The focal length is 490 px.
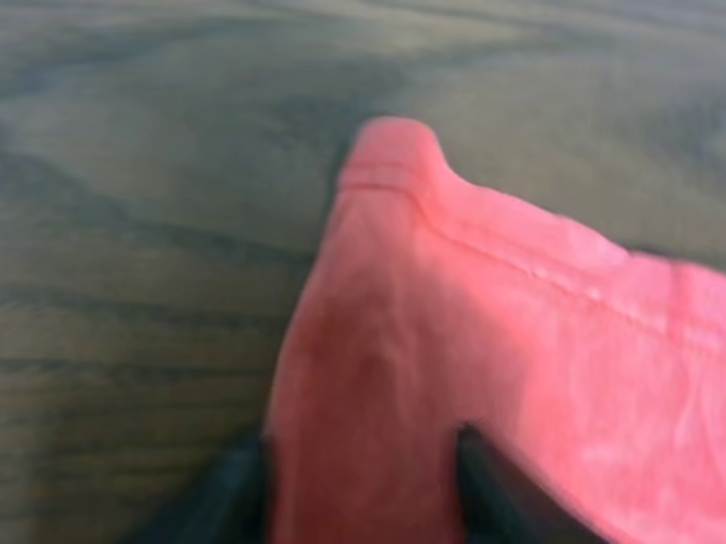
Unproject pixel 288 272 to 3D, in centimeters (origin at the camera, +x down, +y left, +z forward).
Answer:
(0.0, 1.7, 11.5)

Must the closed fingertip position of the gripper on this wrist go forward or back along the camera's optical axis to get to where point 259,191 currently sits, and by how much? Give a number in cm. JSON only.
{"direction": "forward", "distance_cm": 2.5}

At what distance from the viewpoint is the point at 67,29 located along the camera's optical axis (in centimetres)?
12.6

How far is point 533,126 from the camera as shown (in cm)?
14.3

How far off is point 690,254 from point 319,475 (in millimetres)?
117

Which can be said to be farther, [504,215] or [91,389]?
[504,215]

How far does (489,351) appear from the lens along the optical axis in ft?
0.358

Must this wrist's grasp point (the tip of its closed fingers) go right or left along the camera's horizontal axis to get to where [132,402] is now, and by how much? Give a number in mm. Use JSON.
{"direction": "left", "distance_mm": 45}

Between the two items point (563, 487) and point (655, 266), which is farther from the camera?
point (655, 266)

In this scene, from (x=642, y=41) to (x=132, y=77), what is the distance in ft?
0.525

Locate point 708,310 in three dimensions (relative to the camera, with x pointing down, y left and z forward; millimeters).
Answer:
(10, -88, 124)

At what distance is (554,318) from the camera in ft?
0.380

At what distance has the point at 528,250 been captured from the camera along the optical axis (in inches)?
4.75

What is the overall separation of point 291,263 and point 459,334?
0.042 m

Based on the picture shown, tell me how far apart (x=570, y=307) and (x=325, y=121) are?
78 millimetres

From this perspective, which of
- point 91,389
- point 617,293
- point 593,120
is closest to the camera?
point 91,389

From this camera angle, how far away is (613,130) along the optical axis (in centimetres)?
14.8

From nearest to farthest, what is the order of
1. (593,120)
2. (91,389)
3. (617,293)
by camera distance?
(91,389) → (617,293) → (593,120)

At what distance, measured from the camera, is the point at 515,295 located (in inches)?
4.55

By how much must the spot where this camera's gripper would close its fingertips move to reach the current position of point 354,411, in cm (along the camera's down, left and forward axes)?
(-0.5, 0.0, 0.5)

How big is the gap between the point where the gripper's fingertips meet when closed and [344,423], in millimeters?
6

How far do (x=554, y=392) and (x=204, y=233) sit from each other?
87mm

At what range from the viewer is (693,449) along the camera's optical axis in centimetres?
11.3

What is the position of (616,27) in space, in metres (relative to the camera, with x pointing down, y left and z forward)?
(-0.082, -0.085, 0.164)

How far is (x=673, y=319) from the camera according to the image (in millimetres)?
122

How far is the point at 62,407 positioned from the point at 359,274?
0.066 m
